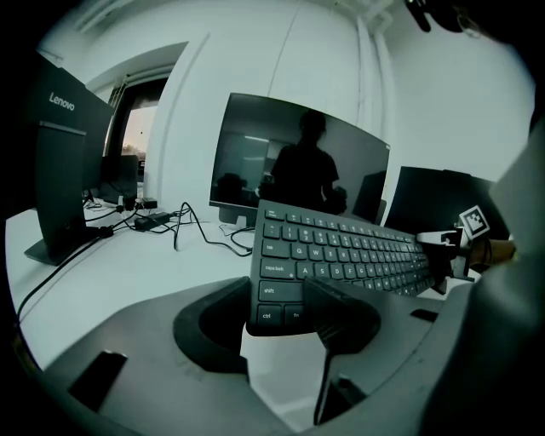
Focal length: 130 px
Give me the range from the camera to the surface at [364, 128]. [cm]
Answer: 49.6
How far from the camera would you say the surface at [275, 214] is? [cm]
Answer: 11.3
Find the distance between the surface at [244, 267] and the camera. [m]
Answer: 0.290
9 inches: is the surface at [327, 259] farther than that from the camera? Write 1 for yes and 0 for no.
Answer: 0
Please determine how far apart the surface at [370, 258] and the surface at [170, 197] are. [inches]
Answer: 29.6
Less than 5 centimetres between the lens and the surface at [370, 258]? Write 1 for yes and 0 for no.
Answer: 0
